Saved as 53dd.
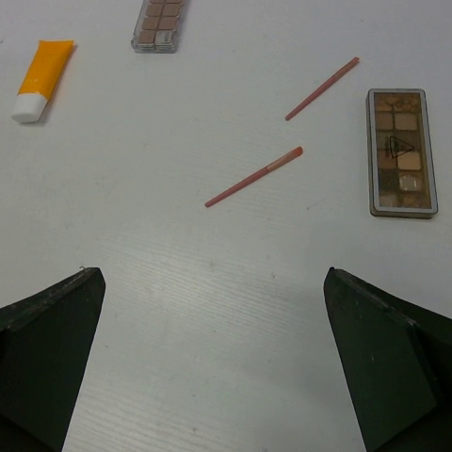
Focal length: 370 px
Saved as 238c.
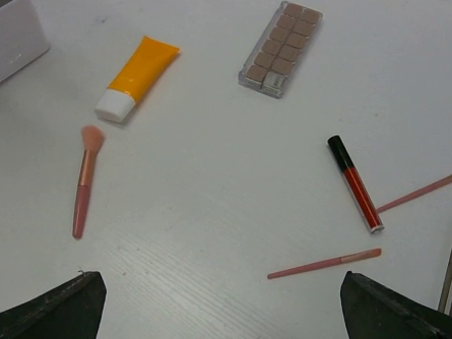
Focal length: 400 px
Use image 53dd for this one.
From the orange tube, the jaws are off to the right as seen in the photo.
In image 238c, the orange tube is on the left.
